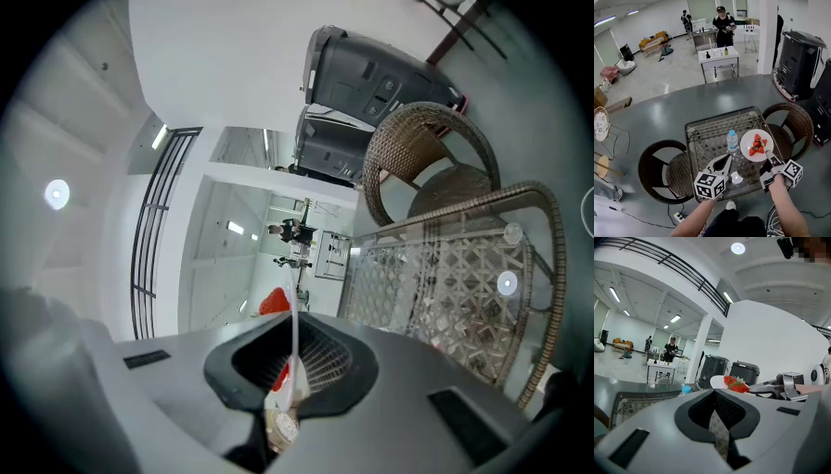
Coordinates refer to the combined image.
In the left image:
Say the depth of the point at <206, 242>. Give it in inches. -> 97.9 inches
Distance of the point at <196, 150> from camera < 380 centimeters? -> yes
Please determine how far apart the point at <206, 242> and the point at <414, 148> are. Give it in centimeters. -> 311.3 centimeters
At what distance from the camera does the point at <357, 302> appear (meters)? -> 0.432 meters
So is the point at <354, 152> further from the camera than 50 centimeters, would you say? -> yes
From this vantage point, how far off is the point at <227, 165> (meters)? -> 1.722 meters
